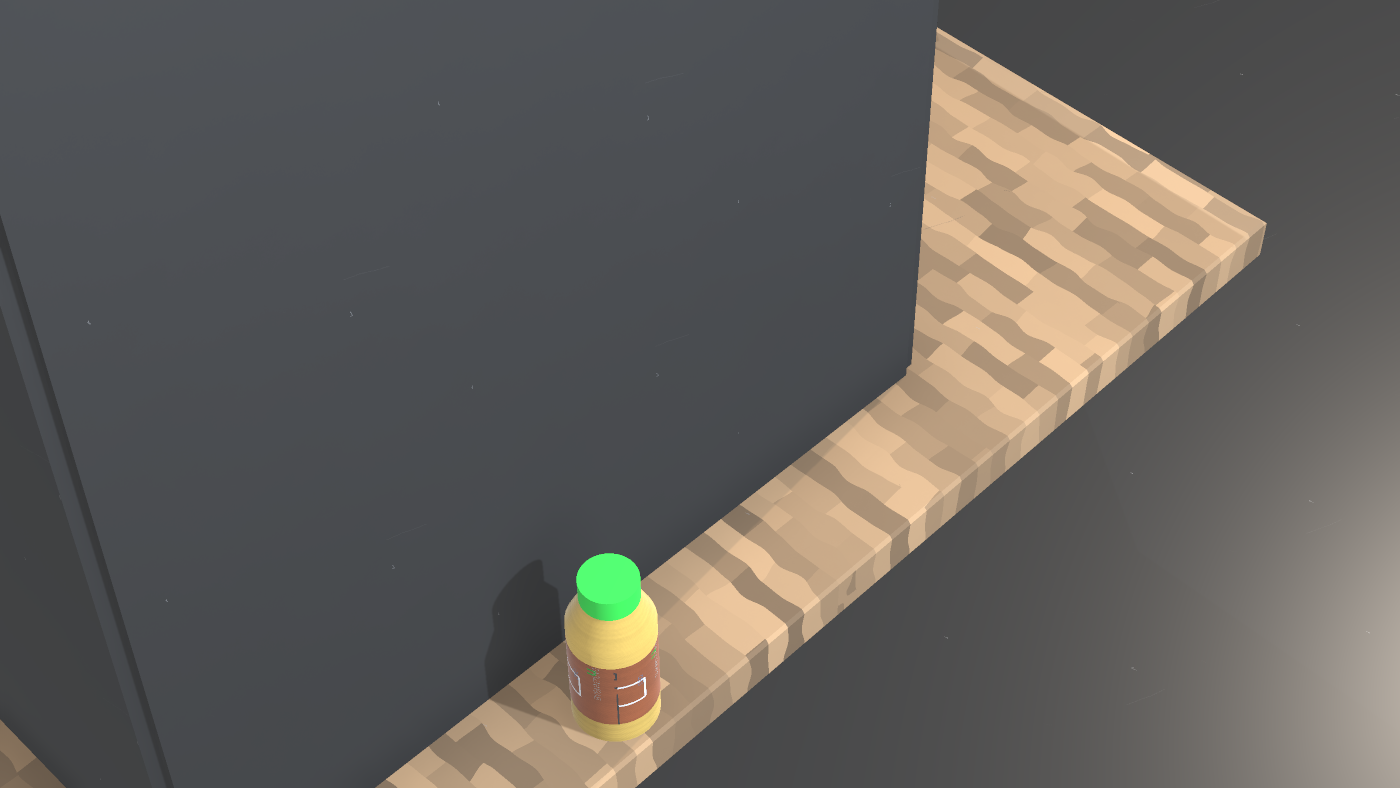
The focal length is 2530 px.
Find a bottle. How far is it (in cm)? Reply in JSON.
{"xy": [612, 651], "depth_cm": 119.0}
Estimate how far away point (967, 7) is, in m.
2.79
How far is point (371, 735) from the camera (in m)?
1.20
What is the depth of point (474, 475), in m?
1.14
